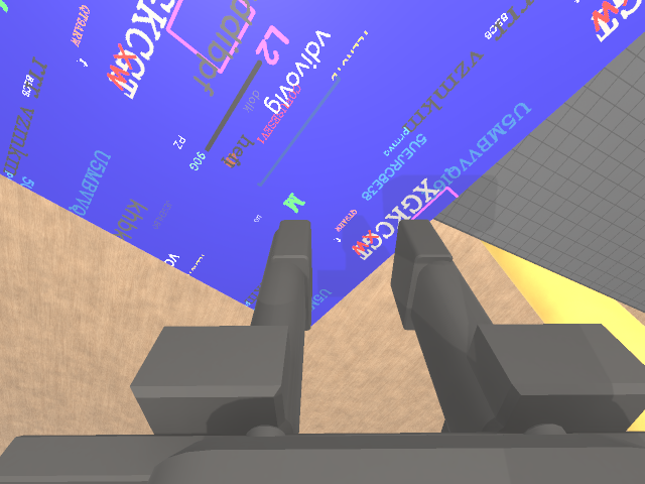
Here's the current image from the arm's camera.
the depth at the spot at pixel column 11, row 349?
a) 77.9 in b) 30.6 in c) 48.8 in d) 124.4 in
c

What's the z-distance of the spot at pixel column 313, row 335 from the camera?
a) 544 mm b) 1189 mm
b

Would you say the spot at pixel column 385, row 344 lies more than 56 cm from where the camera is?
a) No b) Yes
b

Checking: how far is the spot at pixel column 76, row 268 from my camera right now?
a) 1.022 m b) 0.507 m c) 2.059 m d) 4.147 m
a

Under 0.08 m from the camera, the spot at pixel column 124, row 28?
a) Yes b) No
b

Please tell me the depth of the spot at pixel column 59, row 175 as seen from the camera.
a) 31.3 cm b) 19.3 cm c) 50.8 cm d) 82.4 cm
b

